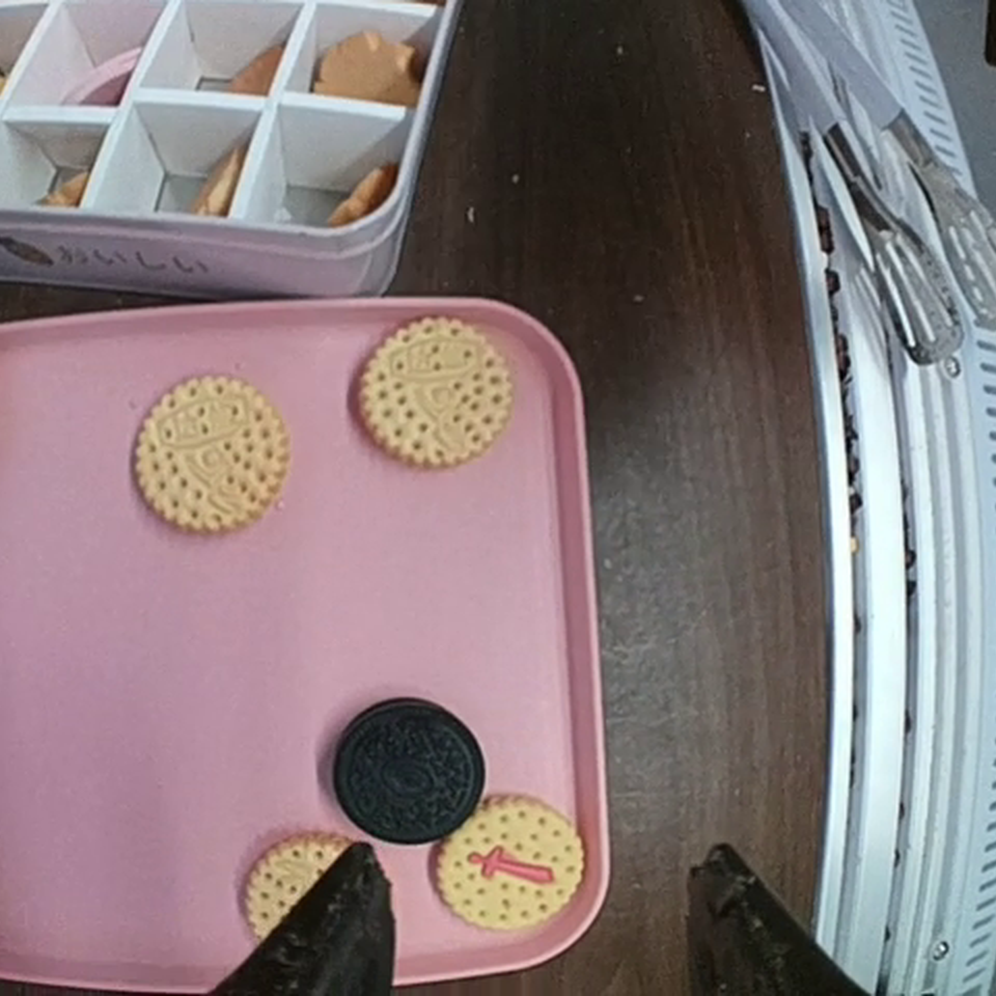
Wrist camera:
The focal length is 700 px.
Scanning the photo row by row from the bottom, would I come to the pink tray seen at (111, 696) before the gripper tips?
No.
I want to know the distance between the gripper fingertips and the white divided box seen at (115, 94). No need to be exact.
It's 9 inches.
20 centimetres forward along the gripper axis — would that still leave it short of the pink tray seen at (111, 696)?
No
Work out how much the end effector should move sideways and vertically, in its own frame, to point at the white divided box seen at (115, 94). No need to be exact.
Go 5 inches to the left and 6 inches up.
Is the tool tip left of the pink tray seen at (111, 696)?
No
